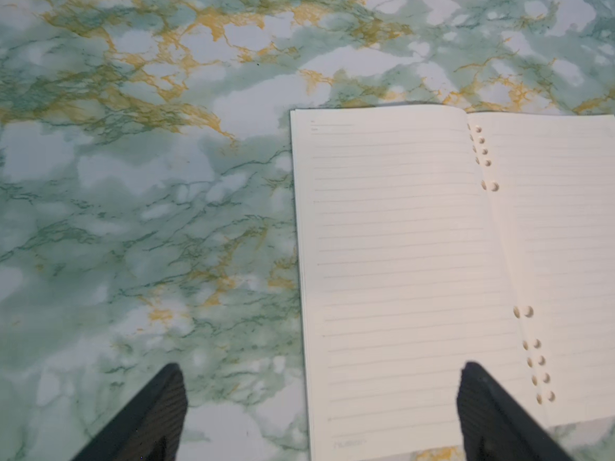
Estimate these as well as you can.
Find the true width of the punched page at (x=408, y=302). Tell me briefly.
To fit around the punched page at (x=408, y=302), the fingers should spread 5.8 inches.
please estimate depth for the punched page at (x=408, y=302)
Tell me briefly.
Measured from the camera, the punched page at (x=408, y=302) is 9.2 inches away.
